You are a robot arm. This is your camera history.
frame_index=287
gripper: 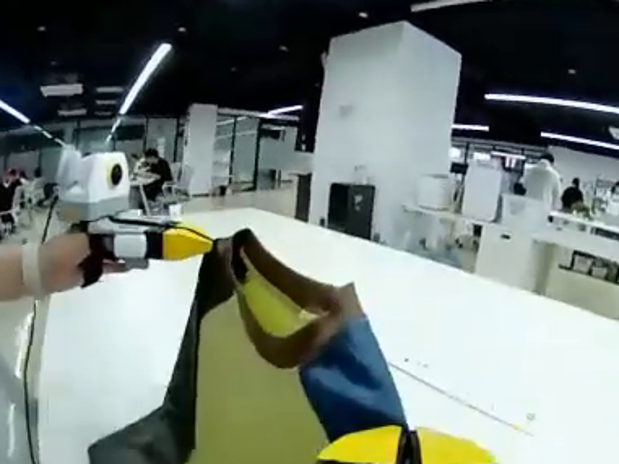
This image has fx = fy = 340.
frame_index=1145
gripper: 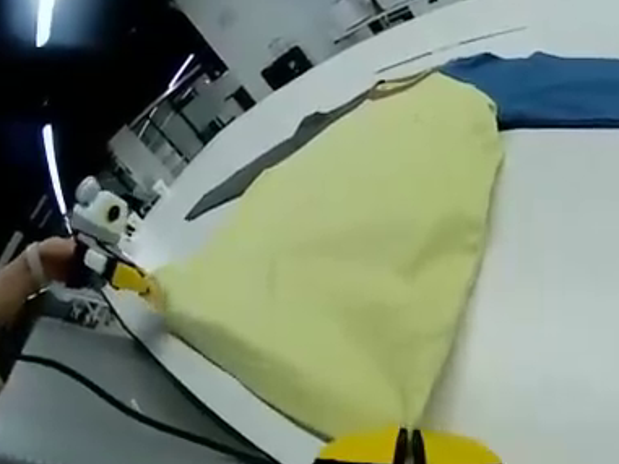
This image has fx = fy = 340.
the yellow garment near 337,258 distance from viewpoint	0.21 meters
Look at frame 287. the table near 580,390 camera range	0.39 meters
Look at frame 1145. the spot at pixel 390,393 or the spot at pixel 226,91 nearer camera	the spot at pixel 390,393
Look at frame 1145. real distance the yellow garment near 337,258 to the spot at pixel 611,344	0.16 meters
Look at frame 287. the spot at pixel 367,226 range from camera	2.90 meters
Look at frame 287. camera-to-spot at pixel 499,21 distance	2.37 meters
